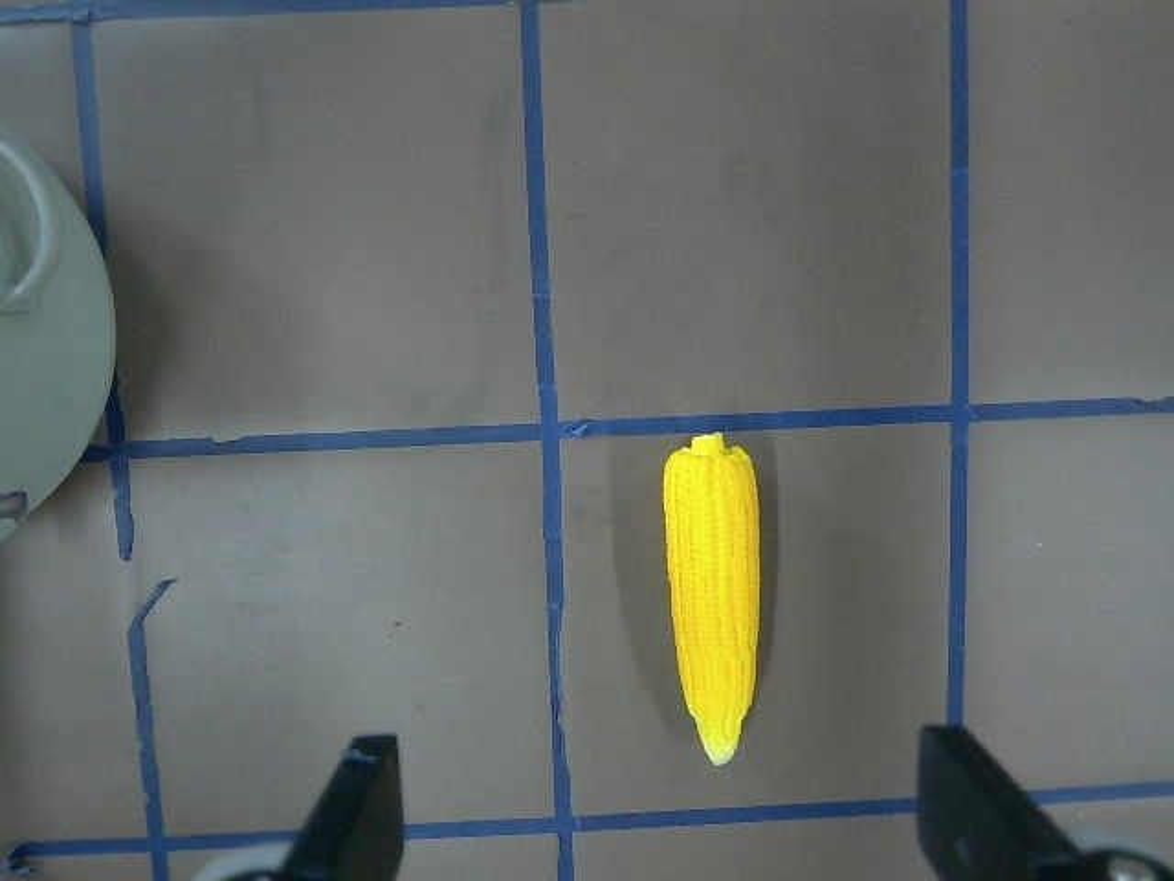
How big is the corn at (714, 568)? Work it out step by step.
Actual span: about 18.8 cm
Opposite edges: (708, 436), (724, 764)
Apparent span = sqrt((724 - 708)^2 + (764 - 436)^2) = 328 px
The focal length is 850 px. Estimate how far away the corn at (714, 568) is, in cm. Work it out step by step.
Distance from the camera = focal length * actual span / apparent span = 850 * 18.8 / 328 = 48.7 cm
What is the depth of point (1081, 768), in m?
0.516
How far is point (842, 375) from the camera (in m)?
0.484
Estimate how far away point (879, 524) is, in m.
0.495
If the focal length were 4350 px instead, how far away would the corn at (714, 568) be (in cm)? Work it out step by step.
Distance from the camera = focal length * actual span / apparent span = 4350 * 18.8 / 328 = 249.3 cm
